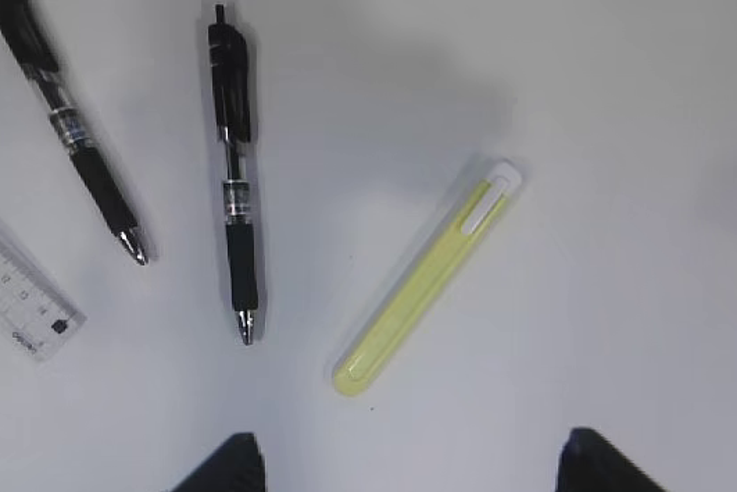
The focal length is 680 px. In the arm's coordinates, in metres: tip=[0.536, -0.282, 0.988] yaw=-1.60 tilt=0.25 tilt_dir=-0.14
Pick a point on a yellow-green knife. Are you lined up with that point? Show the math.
Yellow-green knife: pixel (426, 278)
Going straight down, the gripper lands at: (389, 288)
Gap right in the image ≈ 0.017 m
Gap up in the image ≈ 0.005 m
Image right, in the arm's axes = (cos(yaw), sin(yaw)) = (cos(-1.60), sin(-1.60)) = (-0.029, -1.000)
Image up, in the arm's axes = (-sin(yaw), cos(yaw)) = (1.000, -0.029)
Move = gap right × image right + gap up × image up = 0.017 × (-0.029, -1.000) + 0.005 × (1.000, -0.029) = (0.005, -0.017) m
New position = tip + move = (0.536, -0.282) + (0.005, -0.017) = (0.541, -0.299) m
Length of the move = √(0.005² + (-0.017)²) = 0.018 m
Lined up (within 0.02 m)? 0.018 < 0.02, so yes
